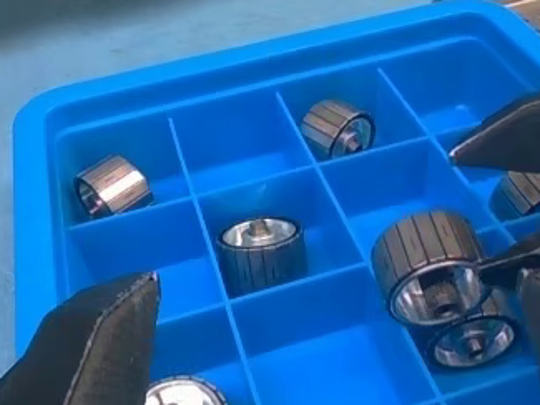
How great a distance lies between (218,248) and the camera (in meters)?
0.26

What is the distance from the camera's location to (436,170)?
275mm

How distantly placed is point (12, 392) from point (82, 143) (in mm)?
234

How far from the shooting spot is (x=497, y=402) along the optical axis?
0.20 m

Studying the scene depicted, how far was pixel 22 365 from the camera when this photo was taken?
0.241ft

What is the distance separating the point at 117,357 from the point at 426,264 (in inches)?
5.30

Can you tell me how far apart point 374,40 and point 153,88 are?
0.340 ft

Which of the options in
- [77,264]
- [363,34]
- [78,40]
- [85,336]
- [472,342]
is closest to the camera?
[85,336]

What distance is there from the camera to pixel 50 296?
0.21 metres

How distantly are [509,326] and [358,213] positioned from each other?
8.9cm

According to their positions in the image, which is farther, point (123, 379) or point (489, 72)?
point (489, 72)

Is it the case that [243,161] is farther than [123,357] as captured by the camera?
Yes

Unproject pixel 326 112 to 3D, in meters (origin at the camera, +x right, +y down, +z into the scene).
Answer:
(0.026, -0.040, 0.297)

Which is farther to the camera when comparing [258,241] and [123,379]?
[258,241]

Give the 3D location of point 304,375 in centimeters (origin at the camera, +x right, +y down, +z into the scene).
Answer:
(1.3, 6.2, 22.9)

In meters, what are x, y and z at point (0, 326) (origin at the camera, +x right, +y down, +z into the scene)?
(-0.113, 0.052, 0.273)

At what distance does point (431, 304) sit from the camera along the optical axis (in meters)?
0.21

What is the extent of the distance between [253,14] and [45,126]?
0.20 m

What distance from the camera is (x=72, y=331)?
0.257 ft

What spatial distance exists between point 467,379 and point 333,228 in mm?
76

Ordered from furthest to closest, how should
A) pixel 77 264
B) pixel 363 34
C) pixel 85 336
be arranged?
pixel 363 34, pixel 77 264, pixel 85 336

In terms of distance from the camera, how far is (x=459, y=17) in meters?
0.31

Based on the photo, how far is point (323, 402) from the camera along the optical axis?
0.22 metres
